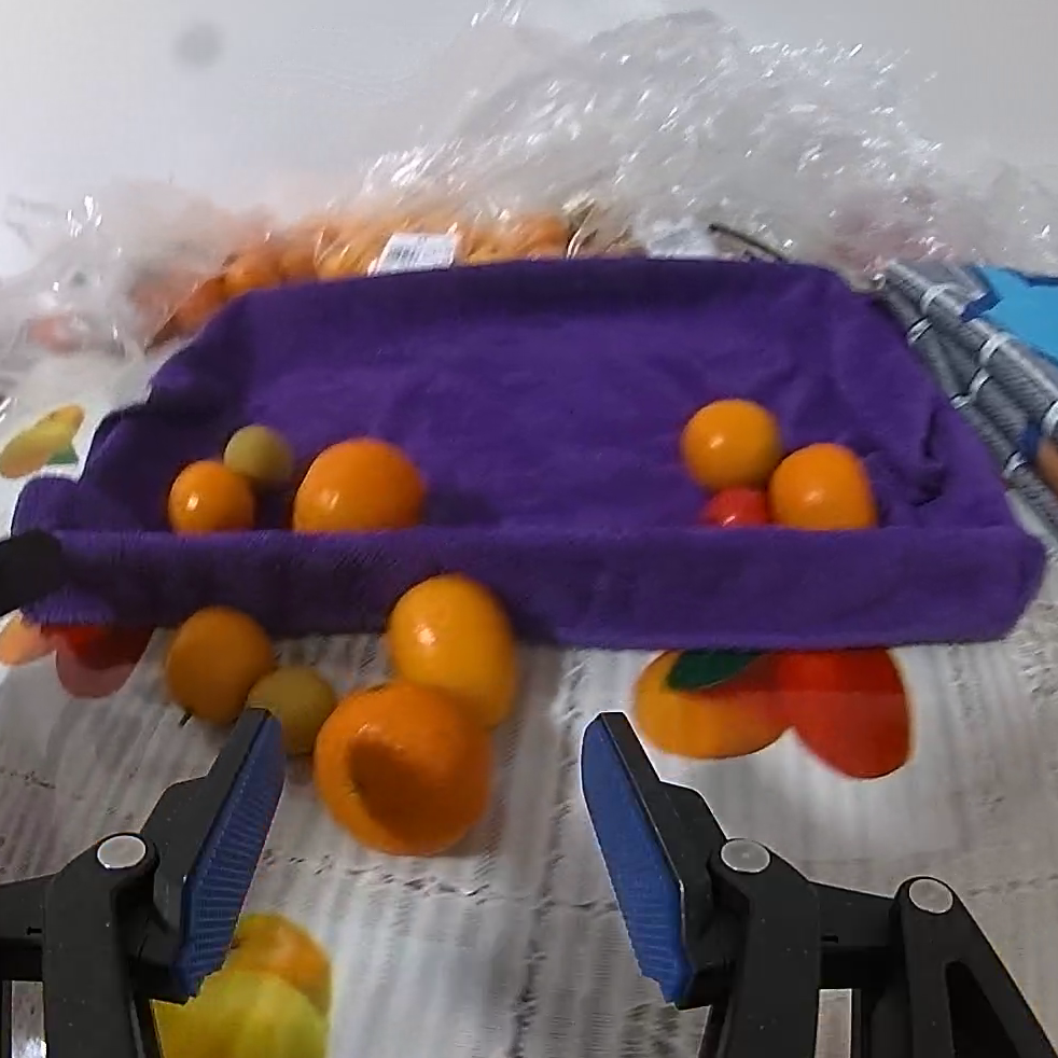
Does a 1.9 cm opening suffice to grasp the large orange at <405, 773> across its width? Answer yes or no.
no
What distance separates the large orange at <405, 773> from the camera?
It's about 13.5 cm away.
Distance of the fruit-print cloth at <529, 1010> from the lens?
The fruit-print cloth at <529, 1010> sits about 11.9 cm away.
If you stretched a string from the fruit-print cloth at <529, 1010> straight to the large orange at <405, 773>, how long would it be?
6.1 cm or so.
